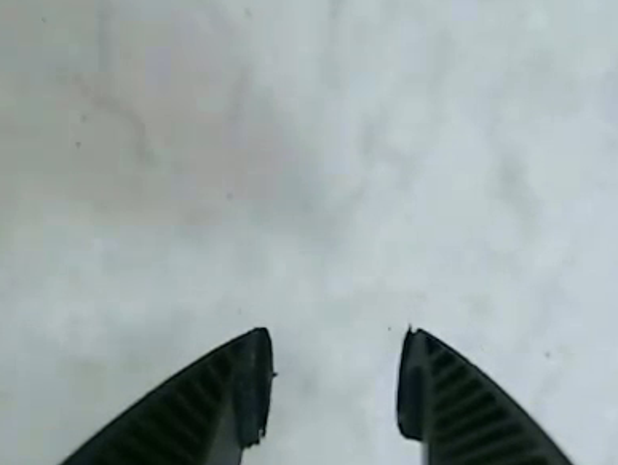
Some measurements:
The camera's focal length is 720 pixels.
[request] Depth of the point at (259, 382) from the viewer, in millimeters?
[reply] Approximately 128 mm.
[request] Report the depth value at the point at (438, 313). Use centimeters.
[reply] Approximately 16.0 cm.
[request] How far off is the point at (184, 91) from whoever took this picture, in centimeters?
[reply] Approximately 14.8 cm.
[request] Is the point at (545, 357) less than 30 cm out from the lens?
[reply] Yes.
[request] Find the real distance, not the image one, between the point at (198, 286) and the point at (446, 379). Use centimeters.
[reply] Approximately 6.4 cm.
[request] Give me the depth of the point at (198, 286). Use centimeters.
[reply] Approximately 16.0 cm.
